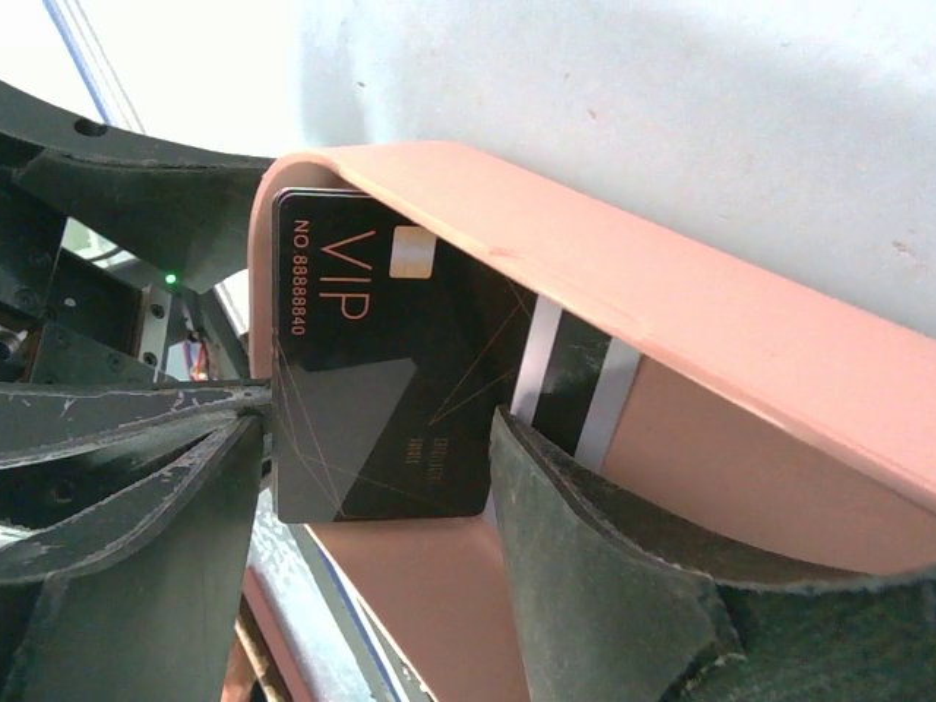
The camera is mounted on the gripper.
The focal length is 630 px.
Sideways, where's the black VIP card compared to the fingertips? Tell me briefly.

I'd say 0.6 cm to the right.

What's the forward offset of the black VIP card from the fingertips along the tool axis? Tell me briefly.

About 0.8 cm along the axis.

